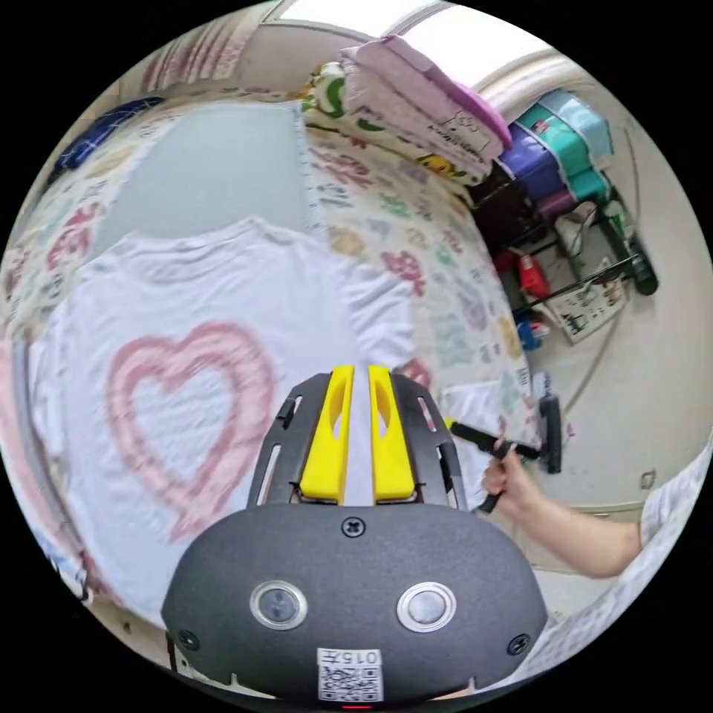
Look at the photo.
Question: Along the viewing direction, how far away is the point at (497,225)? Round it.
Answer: 121 cm

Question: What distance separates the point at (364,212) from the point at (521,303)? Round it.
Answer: 168 cm

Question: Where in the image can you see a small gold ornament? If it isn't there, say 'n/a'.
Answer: n/a

